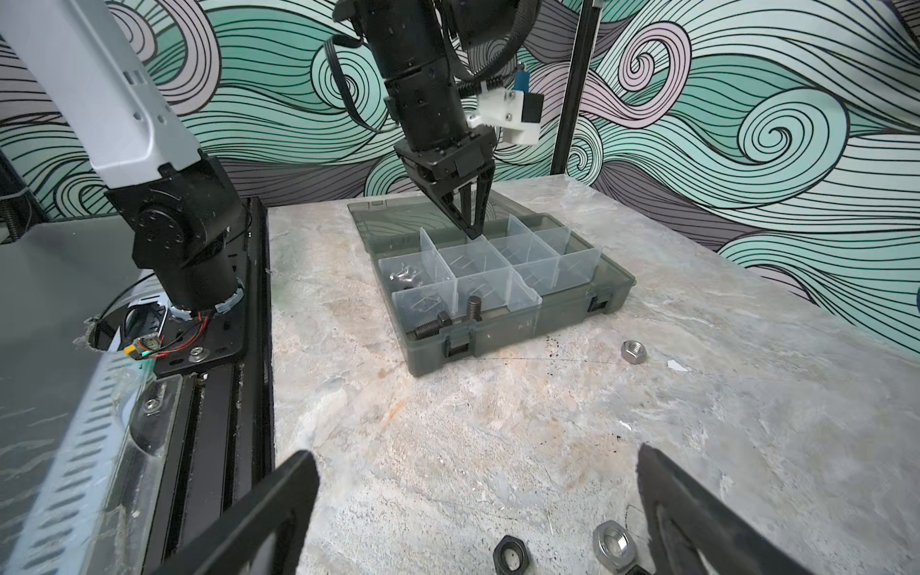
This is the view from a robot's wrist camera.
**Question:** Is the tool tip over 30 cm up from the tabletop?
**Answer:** No

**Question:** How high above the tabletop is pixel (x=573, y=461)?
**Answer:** 0.0 cm

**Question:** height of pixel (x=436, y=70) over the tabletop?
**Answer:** 24.4 cm

